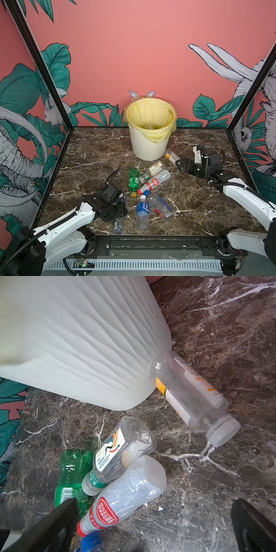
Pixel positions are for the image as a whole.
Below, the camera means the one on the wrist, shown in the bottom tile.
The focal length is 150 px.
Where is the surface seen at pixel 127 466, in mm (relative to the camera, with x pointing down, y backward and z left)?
(74, -234, 15)

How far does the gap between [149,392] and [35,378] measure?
6.76 inches

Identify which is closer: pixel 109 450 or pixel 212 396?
pixel 212 396

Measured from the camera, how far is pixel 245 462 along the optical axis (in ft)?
0.601

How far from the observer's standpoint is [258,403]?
190 millimetres

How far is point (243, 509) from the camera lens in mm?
72

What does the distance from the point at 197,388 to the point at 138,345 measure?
0.098 metres

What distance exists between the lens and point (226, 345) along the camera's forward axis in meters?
0.235

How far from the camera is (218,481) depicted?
0.197m

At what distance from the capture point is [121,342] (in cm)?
19.8

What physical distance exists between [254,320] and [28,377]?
1.015ft

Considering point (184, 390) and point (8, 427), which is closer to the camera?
point (184, 390)

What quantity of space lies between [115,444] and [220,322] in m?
0.253

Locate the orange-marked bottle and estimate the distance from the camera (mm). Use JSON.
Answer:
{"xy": [192, 396], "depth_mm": 189}

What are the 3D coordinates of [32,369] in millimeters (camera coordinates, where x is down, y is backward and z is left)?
(-44, -176, 110)

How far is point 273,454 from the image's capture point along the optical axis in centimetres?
16.8

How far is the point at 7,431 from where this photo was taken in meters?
0.670

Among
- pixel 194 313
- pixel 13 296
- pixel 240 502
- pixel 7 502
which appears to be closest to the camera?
pixel 240 502
